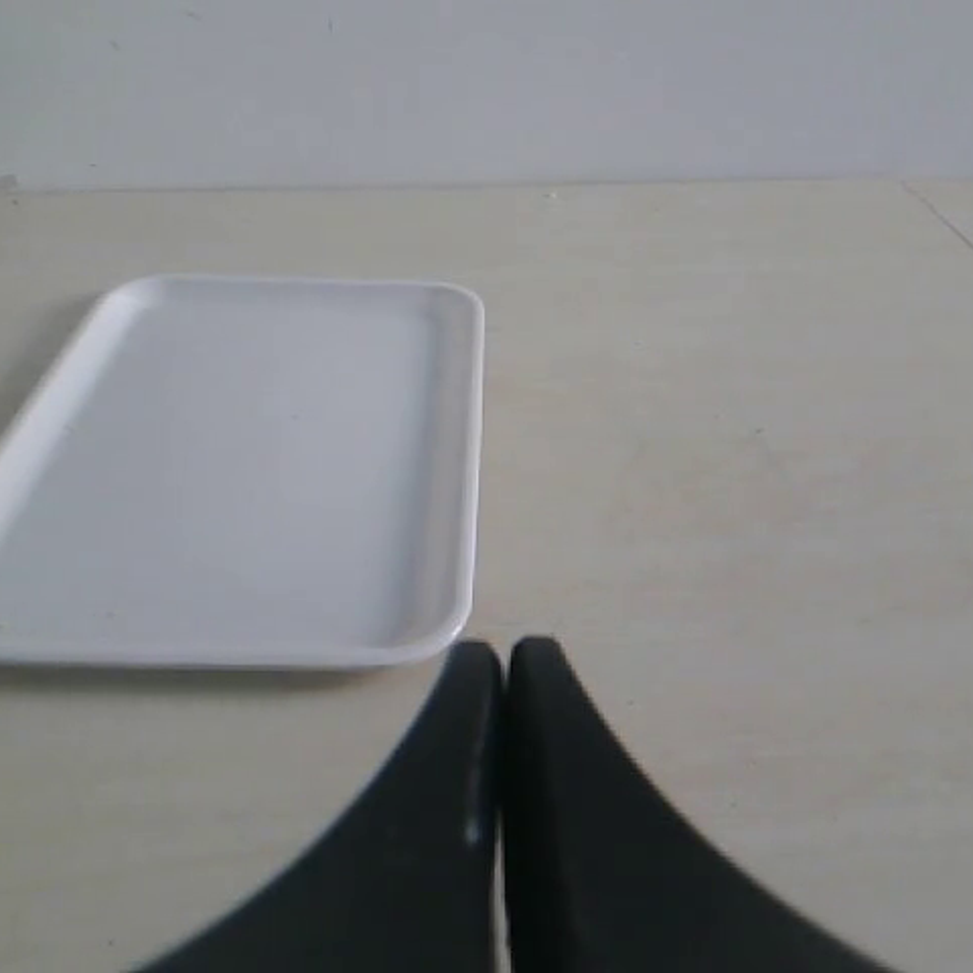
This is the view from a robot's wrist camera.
(1) Which way is the tray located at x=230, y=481 from the gripper, left or right? Tell me briefly.
Solution: Going by the photo, left.
(2) Along the tool's pointing axis, how far past the tip is the tray? Tell me briefly.
Solution: Looks like 0.278 m.
